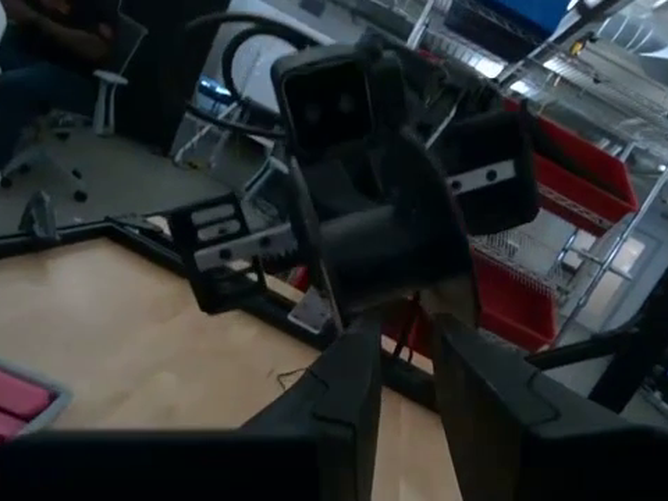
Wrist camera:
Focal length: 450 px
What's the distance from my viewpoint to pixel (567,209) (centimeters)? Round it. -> Approx. 171 centimeters
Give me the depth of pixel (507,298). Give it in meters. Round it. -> Approx. 1.98 meters
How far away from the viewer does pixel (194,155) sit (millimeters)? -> Approx. 4403 millimeters
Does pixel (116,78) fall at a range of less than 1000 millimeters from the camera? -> No
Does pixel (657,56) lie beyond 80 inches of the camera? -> Yes
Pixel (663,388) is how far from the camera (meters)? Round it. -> Approx. 4.26 meters
